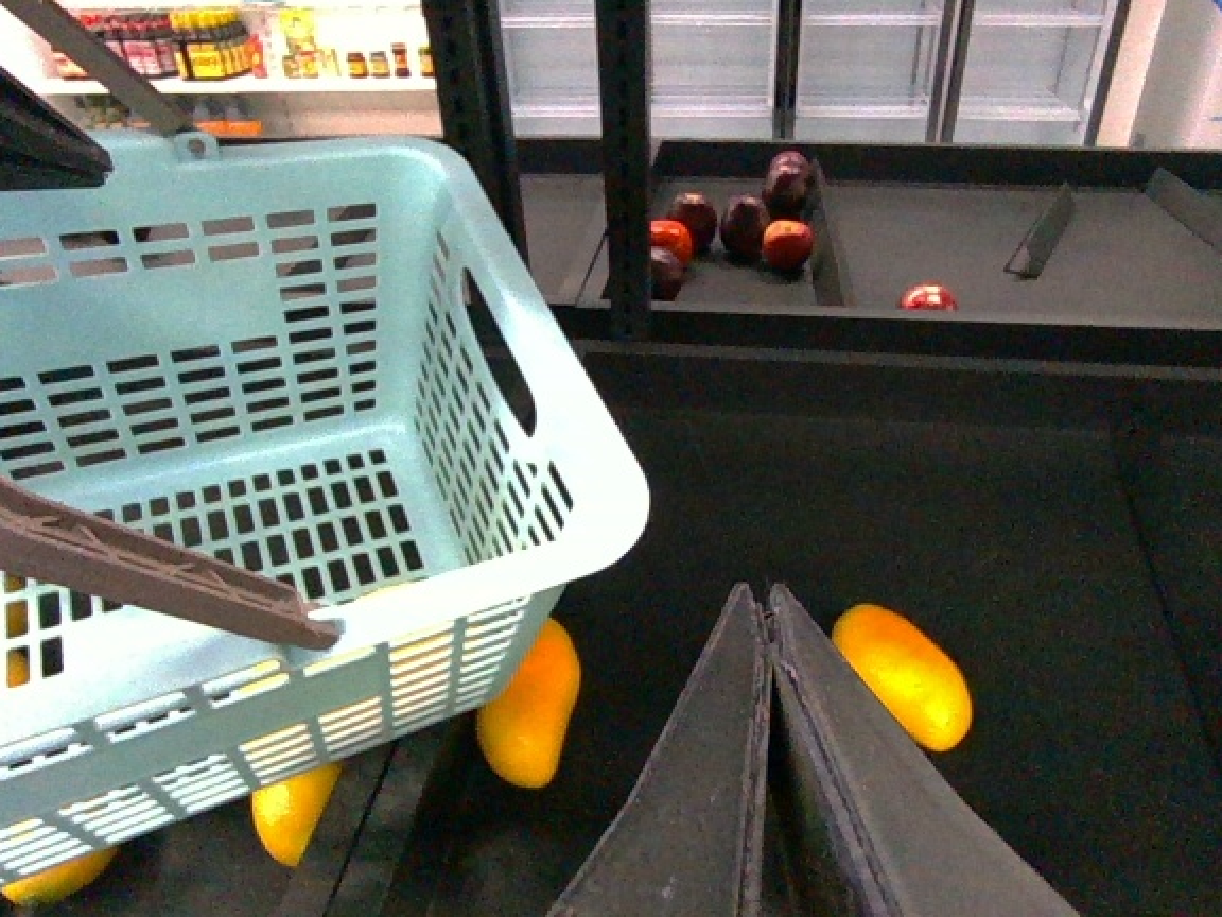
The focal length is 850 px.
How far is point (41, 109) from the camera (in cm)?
25.6
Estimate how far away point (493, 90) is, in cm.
77.8
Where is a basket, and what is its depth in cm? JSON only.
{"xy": [597, 504], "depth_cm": 31.0}
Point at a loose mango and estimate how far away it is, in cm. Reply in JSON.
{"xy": [904, 676], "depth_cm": 56.8}
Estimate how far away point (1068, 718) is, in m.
0.577
